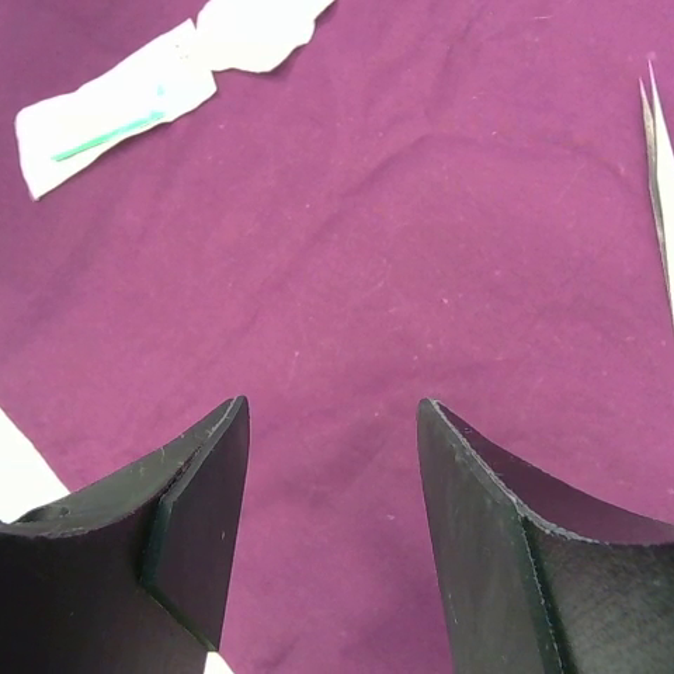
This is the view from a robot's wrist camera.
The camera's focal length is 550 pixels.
| left/right shift for the purple cloth seen at x=392, y=221 | 0.027 m right. |
| the purple cloth seen at x=392, y=221 offset from the jaw tips along pointing direction | 0.131 m. |
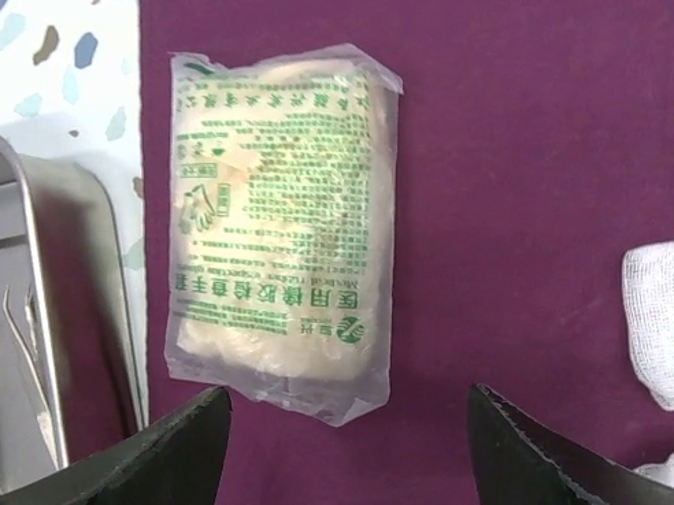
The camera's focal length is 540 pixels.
| left/right shift for the purple cloth seen at x=581, y=108 | 0.071 m right. |
| the purple cloth seen at x=581, y=108 offset from the jaw tips along pointing direction | 0.074 m. |
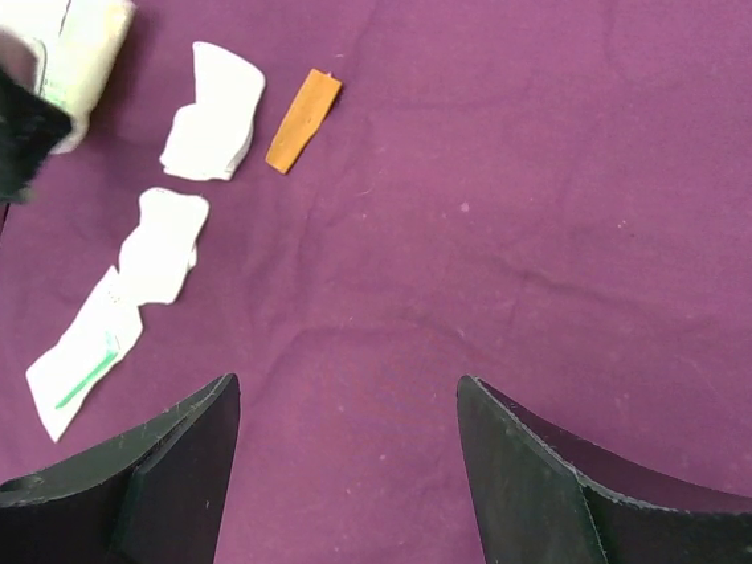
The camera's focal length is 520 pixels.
| left/right shift for the small orange strip seen at x=317, y=95 | 0.018 m left. |
| the small orange strip seen at x=317, y=95 offset from the jaw tips along pointing direction | 0.194 m. |
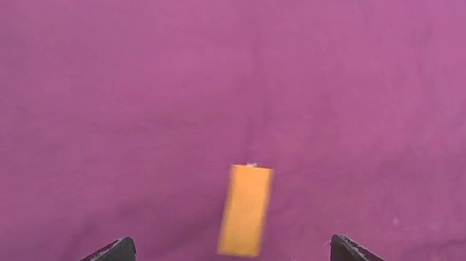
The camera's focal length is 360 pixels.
| left/right shift for the small orange strip seen at x=248, y=198 | 0.006 m right. |
| the small orange strip seen at x=248, y=198 offset from the jaw tips along pointing direction | 0.062 m. |
